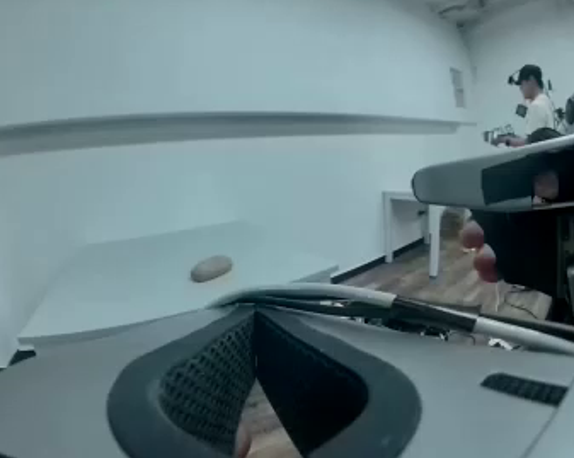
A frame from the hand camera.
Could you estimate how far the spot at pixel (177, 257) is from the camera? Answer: 3.8 feet
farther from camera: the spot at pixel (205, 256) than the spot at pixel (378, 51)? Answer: nope
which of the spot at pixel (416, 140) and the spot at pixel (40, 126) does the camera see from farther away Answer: the spot at pixel (416, 140)
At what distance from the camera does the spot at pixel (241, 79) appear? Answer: 5.0 feet
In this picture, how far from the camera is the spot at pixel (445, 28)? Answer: 9.7 feet
